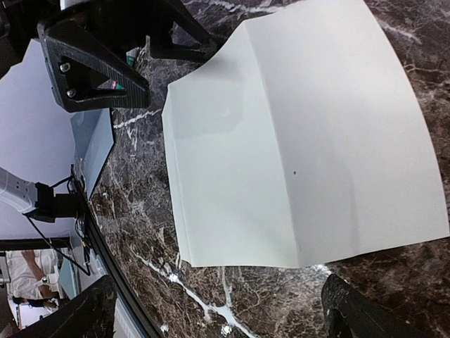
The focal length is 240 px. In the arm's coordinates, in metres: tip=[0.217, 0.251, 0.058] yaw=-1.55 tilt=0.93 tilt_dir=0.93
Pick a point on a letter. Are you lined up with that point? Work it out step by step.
Letter: pixel (302, 141)
Spot straight below the gripper: (283, 264)
Offset right in the picture ≈ 0.013 m
Offset up in the picture ≈ 0.069 m
Picture right, in the arm's axes = (cos(yaw), sin(yaw)) = (cos(-1.55), sin(-1.55)) = (0.021, -1.000)
Picture up, in the arm's axes = (-sin(yaw), cos(yaw)) = (1.000, 0.021)
Move = offset right · picture right + offset up · picture up = 0.013 · (0.021, -1.000) + 0.069 · (1.000, 0.021) = (0.069, -0.012) m
Goal = tip + move = (0.217, 0.251) + (0.069, -0.012) = (0.286, 0.239) m
Distance to move = √(0.069² + (-0.012)²) = 0.070 m
Lined up (within 0.02 m)? 0.070 ≥ 0.02, so no
